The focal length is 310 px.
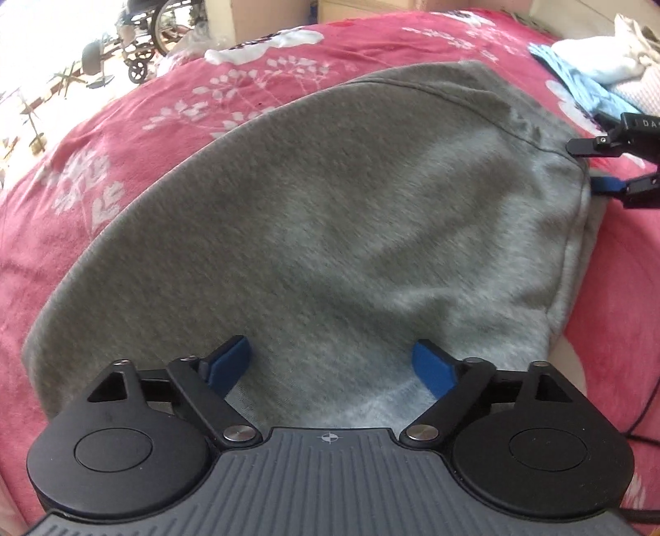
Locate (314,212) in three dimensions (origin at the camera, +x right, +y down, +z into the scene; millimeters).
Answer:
(-9, -33, 171)

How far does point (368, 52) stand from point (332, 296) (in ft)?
1.17

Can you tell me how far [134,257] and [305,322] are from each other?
0.330ft

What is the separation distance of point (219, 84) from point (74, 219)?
20.3 cm

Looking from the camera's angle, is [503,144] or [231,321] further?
[503,144]

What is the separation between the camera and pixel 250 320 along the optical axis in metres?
0.15

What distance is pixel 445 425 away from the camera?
0.213 feet

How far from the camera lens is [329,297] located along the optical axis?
0.513ft

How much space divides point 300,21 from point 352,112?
56.22 inches

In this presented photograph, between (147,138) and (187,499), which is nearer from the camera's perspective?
(187,499)

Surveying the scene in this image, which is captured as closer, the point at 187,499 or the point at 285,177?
the point at 187,499

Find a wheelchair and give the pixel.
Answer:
[140,29]

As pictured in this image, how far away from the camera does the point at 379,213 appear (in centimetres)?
17.6

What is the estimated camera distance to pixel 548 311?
15.1 centimetres

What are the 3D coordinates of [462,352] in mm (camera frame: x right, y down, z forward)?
(66, 40, 142)

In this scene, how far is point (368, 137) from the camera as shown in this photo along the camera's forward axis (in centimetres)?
19.2

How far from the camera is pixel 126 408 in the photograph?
2.44 inches

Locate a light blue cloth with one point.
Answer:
(578, 86)

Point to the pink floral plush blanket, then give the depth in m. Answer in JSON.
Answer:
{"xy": [123, 136], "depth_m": 0.233}

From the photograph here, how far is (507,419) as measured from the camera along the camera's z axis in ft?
0.20
